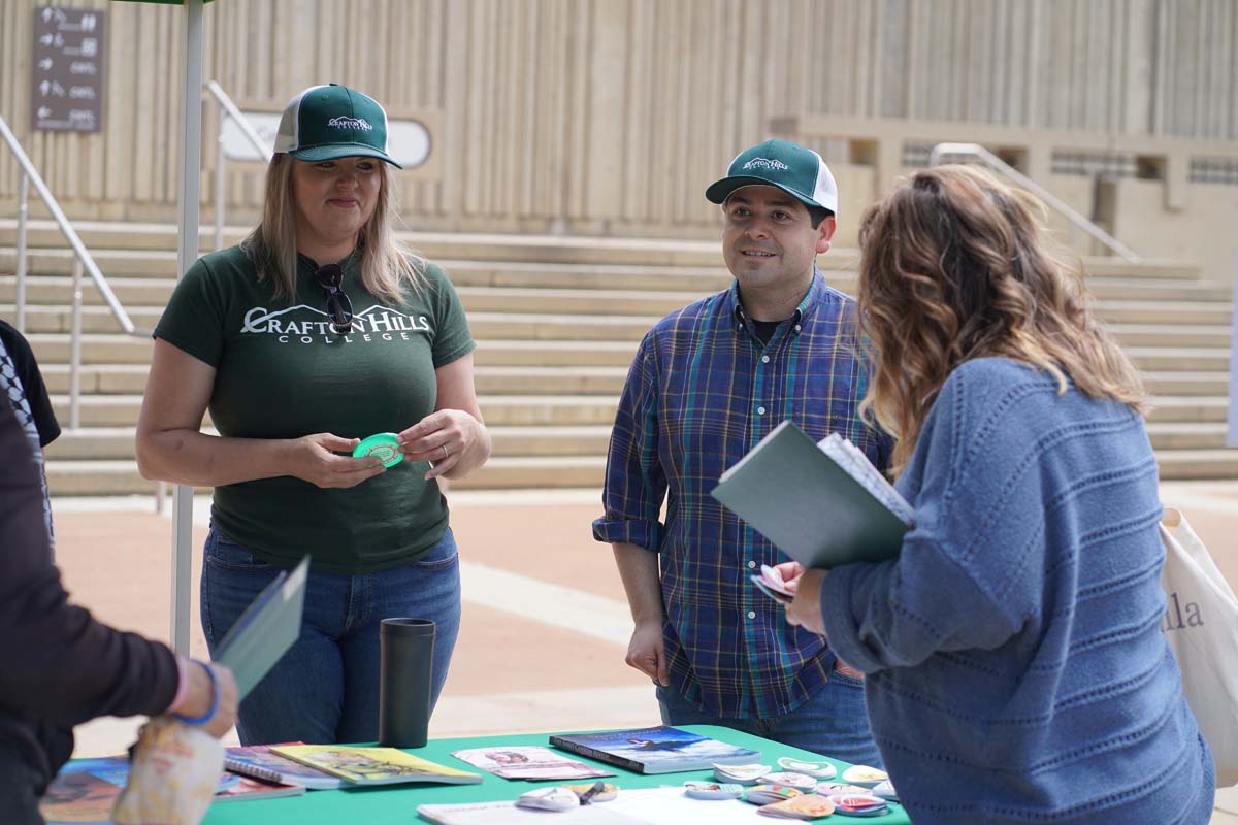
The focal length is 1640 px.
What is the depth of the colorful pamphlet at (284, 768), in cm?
234.6
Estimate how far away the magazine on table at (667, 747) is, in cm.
257.6
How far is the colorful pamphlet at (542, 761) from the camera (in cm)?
250.0
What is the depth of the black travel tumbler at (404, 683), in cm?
253.1
